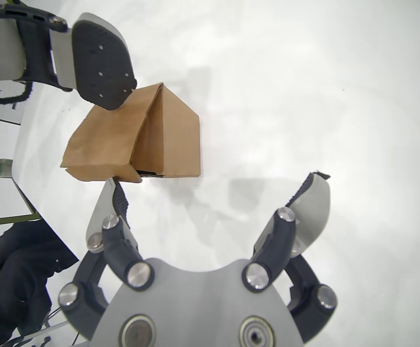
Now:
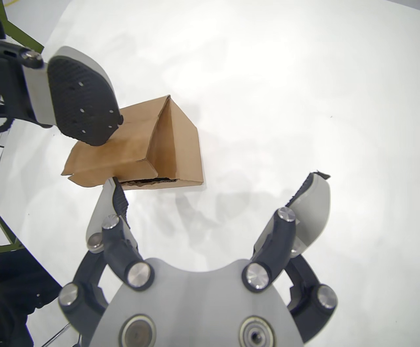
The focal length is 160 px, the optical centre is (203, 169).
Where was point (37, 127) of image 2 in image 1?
[48, 103]
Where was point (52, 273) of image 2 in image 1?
[64, 239]
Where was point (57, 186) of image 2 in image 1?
hidden
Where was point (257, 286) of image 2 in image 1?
on the gripper
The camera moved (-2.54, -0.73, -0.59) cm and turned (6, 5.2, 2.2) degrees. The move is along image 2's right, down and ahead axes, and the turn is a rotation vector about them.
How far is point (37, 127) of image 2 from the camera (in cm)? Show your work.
In image 1: (48, 103)
Lens distortion: too large to triangulate
Depth by eye ≈ 33.3 cm
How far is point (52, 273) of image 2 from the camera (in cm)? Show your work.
In image 1: (64, 239)
Lens distortion: too large to triangulate
Depth by eye ≈ 27.8 cm
